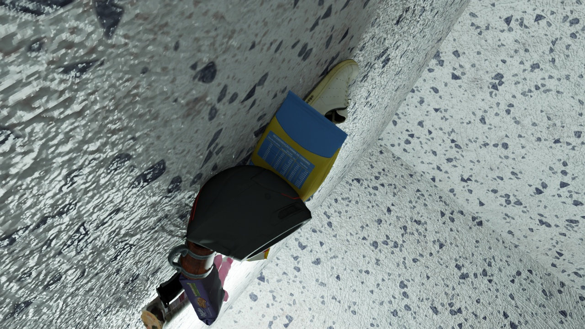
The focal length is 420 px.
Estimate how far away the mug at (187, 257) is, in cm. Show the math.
Edges: (169, 252), (212, 269)
Actual span ~ 10.4 cm
Apparent span = sqrt((212 - 169)**2 + (269 - 252)**2) = 46 px
Depth = focal length * actual span / apparent span = 420 * 10.4 / 46 = 95.0 cm
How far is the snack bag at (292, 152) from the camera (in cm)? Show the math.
Edges: (297, 95), (249, 163)
Actual span ~ 17.7 cm
Apparent span = sqrt((297 - 249)**2 + (163 - 95)**2) = 83 px
Depth = focal length * actual span / apparent span = 420 * 17.7 / 83 = 89.6 cm
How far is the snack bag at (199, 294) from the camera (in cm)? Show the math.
Edges: (213, 264), (207, 325)
Actual span ~ 15.5 cm
Apparent span = sqrt((213 - 207)**2 + (325 - 264)**2) = 61 px
Depth = focal length * actual span / apparent span = 420 * 15.5 / 61 = 106.7 cm
